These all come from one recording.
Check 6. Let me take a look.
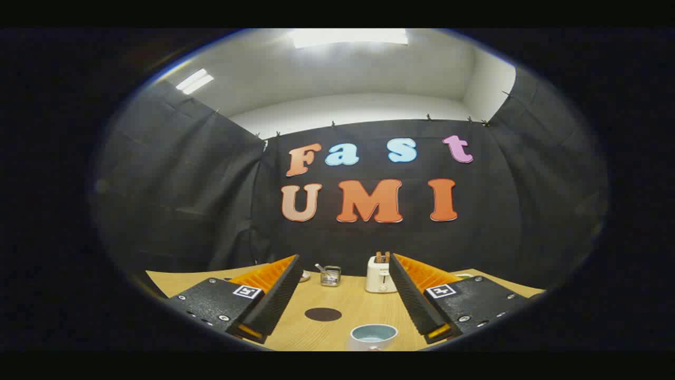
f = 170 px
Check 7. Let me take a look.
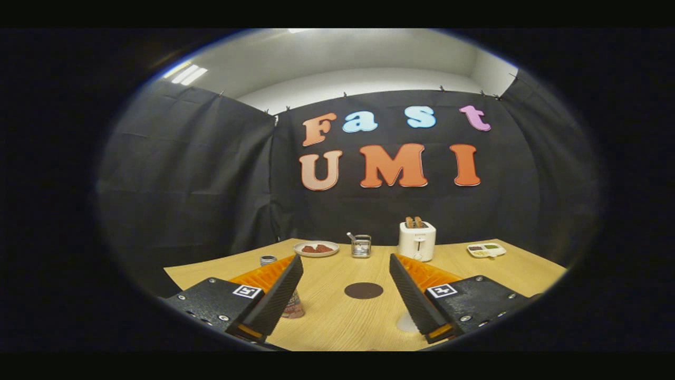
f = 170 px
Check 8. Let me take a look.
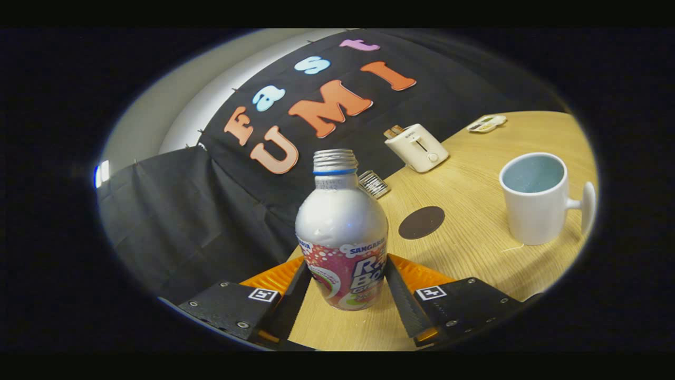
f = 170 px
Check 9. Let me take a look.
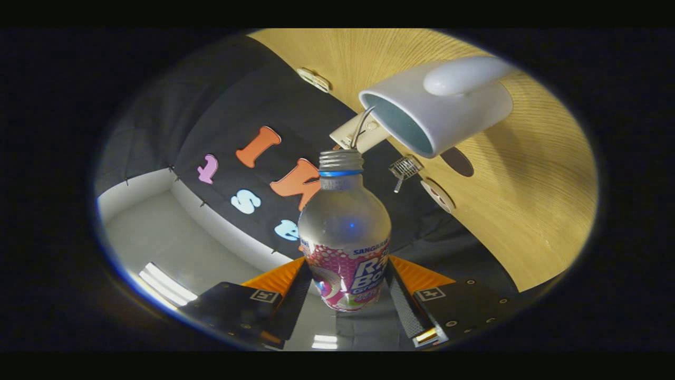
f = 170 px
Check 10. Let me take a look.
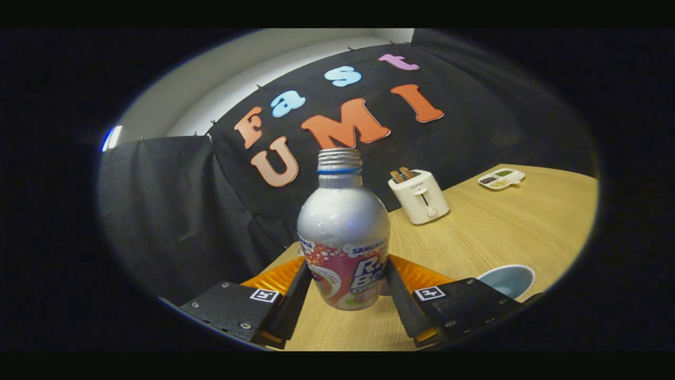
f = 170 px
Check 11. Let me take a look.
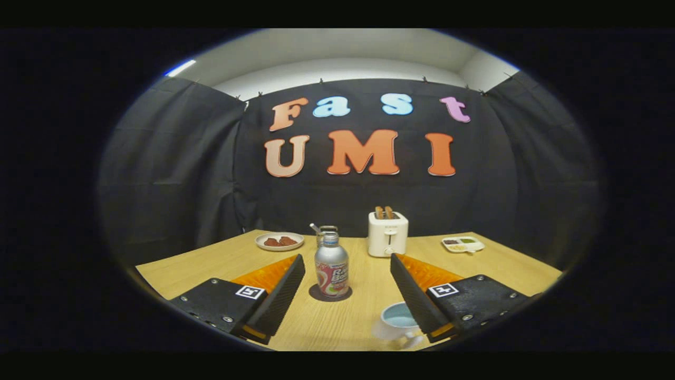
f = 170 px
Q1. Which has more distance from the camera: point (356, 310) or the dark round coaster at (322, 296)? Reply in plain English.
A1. the dark round coaster at (322, 296)

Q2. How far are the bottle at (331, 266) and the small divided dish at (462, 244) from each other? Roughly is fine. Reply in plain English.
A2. Looks like 0.59 meters.

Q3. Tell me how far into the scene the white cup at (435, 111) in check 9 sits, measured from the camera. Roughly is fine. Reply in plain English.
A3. Somewhere near 0.09 meters.

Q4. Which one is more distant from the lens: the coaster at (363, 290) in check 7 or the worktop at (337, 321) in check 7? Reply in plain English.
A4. I think the coaster.

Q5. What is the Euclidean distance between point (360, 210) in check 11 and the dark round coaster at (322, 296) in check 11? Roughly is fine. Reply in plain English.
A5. Around 0.66 meters, point to point.

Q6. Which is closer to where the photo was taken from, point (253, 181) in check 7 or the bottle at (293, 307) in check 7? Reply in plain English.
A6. The bottle at (293, 307) in check 7, it seems.

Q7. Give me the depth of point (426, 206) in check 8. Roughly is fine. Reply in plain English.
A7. Around 0.36 meters.

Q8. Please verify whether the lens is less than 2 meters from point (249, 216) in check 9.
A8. Yes

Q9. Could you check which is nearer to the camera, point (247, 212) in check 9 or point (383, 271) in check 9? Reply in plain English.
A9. I'd say point (383, 271) in check 9.

